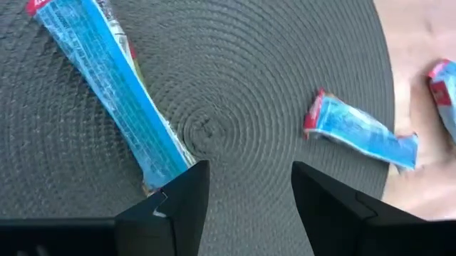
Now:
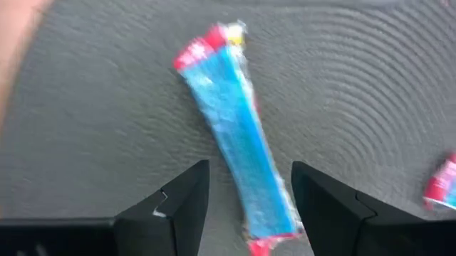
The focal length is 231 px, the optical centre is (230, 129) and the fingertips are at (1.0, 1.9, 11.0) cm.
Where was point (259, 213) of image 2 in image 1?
[151, 158]
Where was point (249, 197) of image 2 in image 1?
[137, 142]
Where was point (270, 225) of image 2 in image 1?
[165, 171]
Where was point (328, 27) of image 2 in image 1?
out of view
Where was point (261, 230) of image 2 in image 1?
[157, 177]
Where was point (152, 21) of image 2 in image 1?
out of view
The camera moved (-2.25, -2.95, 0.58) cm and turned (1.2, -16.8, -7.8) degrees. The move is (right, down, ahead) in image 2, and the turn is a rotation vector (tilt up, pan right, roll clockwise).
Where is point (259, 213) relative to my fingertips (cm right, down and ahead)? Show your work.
In image 1: (151, 158)
Lens distortion: small
Corrected for the turn = (151, 158) rotated by (-1.2, 16.8, 7.8) degrees = (218, 155)
Shift in y = 155 - 213 = -58 px
Pixels from centre = 155 - 129 = 26 px
Depth = (focal length · move down - pixels from centre · move ahead) / shift = (231 · (-2.95) - 26 · 0.58) / (-58) = (-681.45 - 15.08) / (-58) = -696.53 / (-58) = 12.0 cm
Right of the camera = (x - centre x) · depth / focal length = (259 - 230) · 12.0 / 231 = 1.5 cm
Down from the camera = (y - centre y) · depth / focal length = (213 - 129) · 12.0 / 231 = 4.4 cm
Offset = (right, down, depth) - fingertips = (1.5, 4.4, 12.0) - (1.0, 1.9, 11.0) = (0.5, 2.5, 1.0) cm
Is that point where the fingertips would close? no
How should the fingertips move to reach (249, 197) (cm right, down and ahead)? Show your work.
In image 1: (137, 142)
Lens distortion: small
Corrected for the turn = (137, 142) rotated by (-1.2, 16.8, 7.8) degrees = (208, 138)
Shift in y = 138 - 197 = -59 px
Pixels from centre = 138 - 129 = 9 px
Depth = (focal length · move down - pixels from centre · move ahead) / shift = (231 · (-2.95) - 9 · 0.58) / (-59) = (-681.45 - 5.22) / (-59) = -686.67 / (-59) = 11.6 cm
Right of the camera = (x - centre x) · depth / focal length = (249 - 230) · 11.6 / 231 = 1.0 cm
Down from the camera = (y - centre y) · depth / focal length = (197 - 129) · 11.6 / 231 = 3.4 cm
Offset = (right, down, depth) - fingertips = (1.0, 3.4, 11.6) - (1.0, 1.9, 11.0) = (0.0, 1.5, 0.6) cm
Is that point where the fingertips would close? maybe
